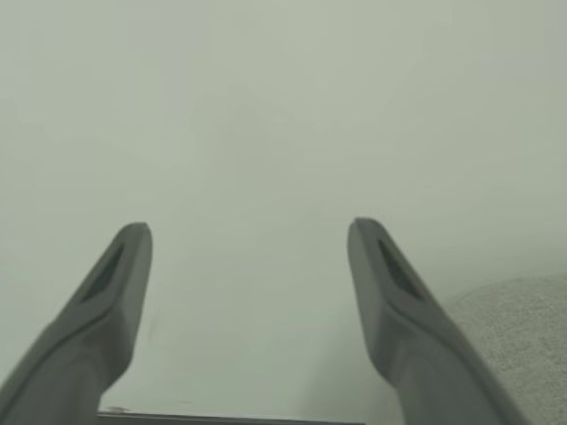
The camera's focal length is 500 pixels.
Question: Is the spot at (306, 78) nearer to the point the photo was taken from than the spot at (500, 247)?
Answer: Yep.

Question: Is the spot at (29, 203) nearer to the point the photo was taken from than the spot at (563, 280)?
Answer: Nope.

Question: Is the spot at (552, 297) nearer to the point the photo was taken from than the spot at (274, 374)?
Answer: Yep.

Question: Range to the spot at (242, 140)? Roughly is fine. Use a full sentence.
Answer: Measured from the camera, the spot at (242, 140) is 15 in away.

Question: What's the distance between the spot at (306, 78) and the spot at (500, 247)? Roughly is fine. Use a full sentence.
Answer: The spot at (306, 78) and the spot at (500, 247) are 8 in apart.

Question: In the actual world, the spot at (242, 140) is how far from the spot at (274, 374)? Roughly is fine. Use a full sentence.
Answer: A string stretched from the spot at (242, 140) to the spot at (274, 374) would measure 10 in.

